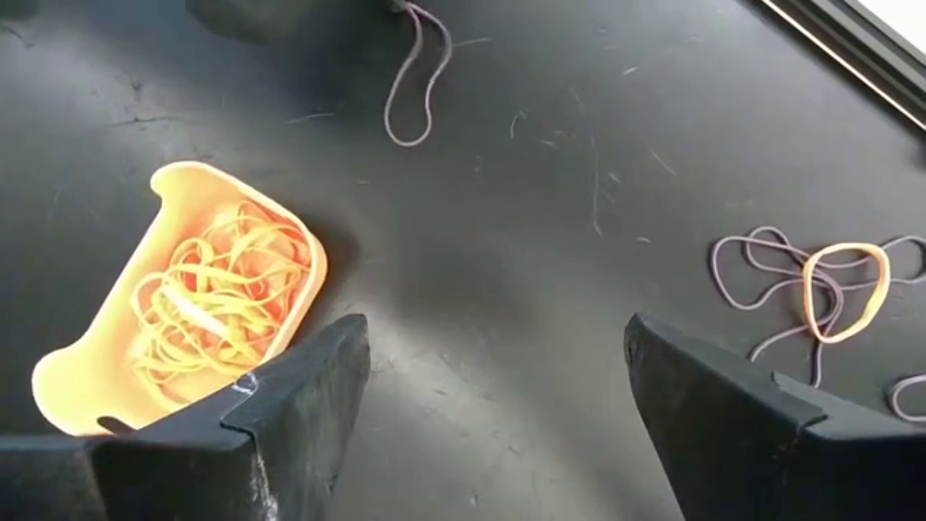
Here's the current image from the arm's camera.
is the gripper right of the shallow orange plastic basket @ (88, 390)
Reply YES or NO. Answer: YES
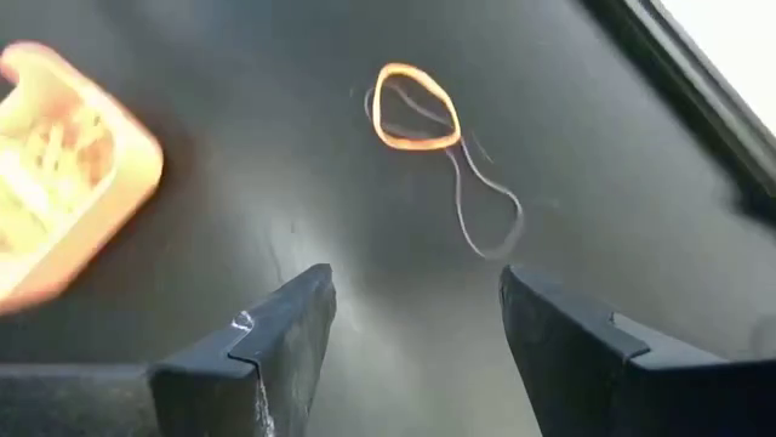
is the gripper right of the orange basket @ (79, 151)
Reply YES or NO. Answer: YES
